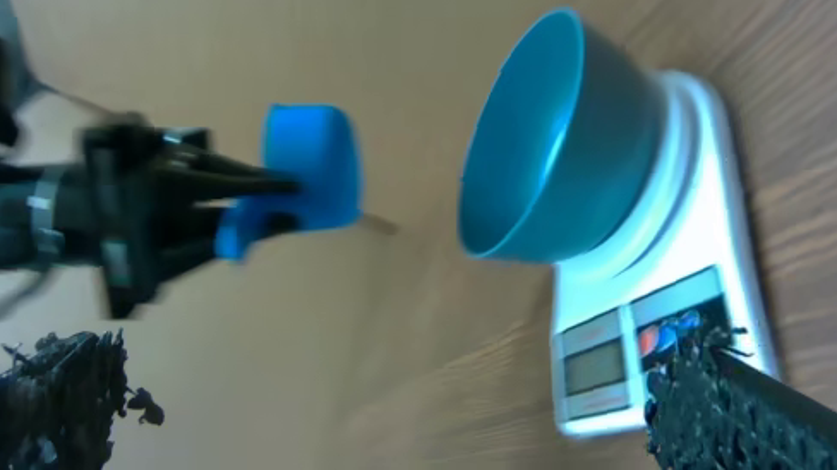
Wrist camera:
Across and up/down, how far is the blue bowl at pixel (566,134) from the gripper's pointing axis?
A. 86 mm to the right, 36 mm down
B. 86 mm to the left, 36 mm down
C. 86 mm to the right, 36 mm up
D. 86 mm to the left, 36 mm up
A.

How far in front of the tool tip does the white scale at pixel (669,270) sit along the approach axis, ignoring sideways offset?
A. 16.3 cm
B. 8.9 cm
A.

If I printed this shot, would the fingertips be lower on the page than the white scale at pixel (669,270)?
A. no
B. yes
B.

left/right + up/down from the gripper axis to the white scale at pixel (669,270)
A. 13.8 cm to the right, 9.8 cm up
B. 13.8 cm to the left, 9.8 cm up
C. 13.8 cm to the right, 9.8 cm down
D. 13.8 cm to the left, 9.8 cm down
C.

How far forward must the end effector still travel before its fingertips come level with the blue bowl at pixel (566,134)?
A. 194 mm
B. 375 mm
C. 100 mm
A.

